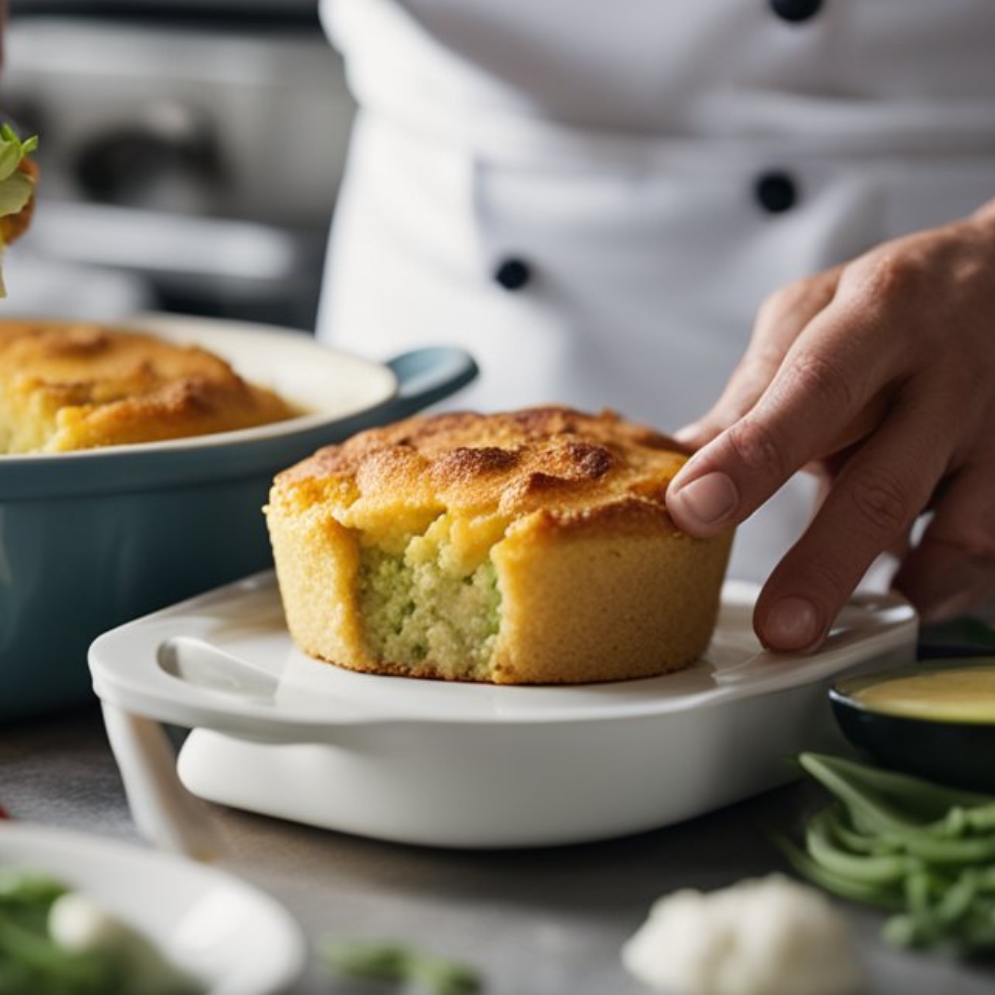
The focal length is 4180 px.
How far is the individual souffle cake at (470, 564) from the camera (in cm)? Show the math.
Opposite edges: (269, 544), (732, 544)
Real size ≈ 11.9 cm
Size in pixels = 732 − 269 = 463 px
Distance from the camera = focal length × real size / size in pixels = 4180 × 11.9 / 463 = 107.4 cm
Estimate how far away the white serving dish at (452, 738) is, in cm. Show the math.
Opposite edges: (92, 686), (911, 660)
Real size ≈ 20.4 cm
Size in pixels = √((911 − 92)² + (686 − 660)²) = 819 px
Distance from the camera = focal length × real size / size in pixels = 4180 × 20.4 / 819 = 104.1 cm
